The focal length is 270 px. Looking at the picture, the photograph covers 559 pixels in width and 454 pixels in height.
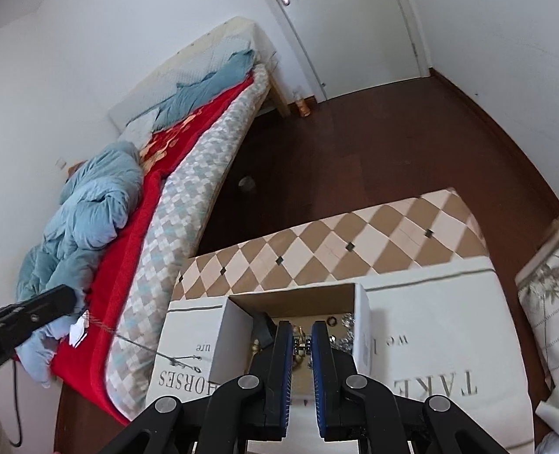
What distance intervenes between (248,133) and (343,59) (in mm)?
964

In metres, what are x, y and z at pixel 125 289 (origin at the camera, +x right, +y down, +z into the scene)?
(-0.377, 0.138, 0.563)

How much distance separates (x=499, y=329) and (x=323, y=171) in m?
1.176

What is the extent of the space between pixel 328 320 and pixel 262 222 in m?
0.969

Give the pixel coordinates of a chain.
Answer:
(144, 347)

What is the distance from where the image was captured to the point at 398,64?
5.310 ft

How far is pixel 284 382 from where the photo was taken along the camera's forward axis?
0.234 ft

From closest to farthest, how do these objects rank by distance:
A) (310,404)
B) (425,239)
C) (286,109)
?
1. (310,404)
2. (425,239)
3. (286,109)

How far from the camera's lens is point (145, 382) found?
446mm

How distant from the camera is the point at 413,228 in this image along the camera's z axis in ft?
1.178

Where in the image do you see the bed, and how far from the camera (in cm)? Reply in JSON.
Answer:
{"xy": [181, 208], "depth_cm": 74.7}

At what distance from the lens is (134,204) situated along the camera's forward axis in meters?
0.794

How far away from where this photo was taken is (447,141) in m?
1.081

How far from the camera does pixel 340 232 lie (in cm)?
42.0

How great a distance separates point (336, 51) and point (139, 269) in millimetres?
1886

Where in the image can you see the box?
[365,334]

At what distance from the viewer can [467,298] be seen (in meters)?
0.256

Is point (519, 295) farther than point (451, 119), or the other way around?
point (451, 119)

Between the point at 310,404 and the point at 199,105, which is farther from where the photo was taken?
the point at 199,105

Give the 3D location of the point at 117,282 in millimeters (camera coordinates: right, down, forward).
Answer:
(-406, 124, 575)
